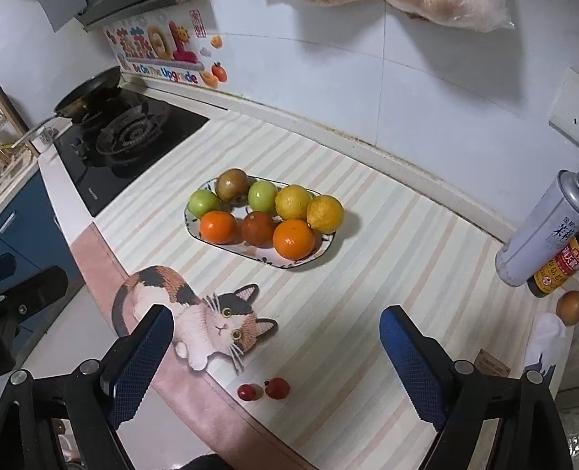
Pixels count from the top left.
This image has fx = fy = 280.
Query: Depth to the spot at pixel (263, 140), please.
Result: 24.7 inches
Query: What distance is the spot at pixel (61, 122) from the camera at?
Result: 35.7 inches
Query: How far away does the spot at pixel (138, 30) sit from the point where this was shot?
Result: 26.7 inches
